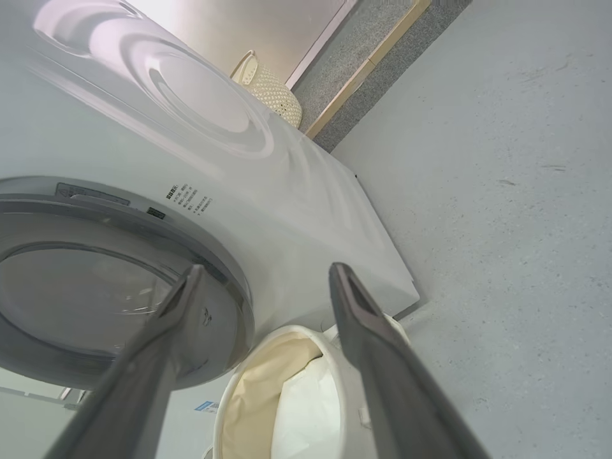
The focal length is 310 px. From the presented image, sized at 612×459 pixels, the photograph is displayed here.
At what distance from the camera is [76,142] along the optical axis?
291 mm

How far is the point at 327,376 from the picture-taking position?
1.755ft

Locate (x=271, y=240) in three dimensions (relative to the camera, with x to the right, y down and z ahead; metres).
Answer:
(-0.048, 0.015, 0.422)

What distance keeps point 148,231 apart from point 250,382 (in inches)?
15.10

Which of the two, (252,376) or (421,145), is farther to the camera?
(421,145)

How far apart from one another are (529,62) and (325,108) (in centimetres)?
49.6

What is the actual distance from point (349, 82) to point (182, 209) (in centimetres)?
75.0

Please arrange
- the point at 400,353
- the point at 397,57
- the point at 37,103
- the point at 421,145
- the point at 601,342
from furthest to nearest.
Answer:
the point at 397,57 → the point at 421,145 → the point at 601,342 → the point at 37,103 → the point at 400,353

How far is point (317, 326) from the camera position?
1.859 feet

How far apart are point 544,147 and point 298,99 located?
0.78 meters

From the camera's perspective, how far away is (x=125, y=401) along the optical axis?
0.194ft

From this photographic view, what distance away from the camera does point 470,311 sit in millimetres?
540

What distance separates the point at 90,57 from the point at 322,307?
1.558 feet

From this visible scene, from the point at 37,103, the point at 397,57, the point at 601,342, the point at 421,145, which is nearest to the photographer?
the point at 37,103

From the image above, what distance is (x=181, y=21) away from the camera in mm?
988

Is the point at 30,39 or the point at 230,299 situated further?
the point at 230,299

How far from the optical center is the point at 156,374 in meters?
0.07

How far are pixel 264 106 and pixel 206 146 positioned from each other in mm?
344

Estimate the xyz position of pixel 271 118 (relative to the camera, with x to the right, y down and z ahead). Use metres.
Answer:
(-0.075, -0.237, 0.663)

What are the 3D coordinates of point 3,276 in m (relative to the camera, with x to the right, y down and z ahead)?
(-0.432, 0.069, 0.392)

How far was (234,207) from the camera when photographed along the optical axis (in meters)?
0.38

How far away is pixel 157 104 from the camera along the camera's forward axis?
36.2 centimetres
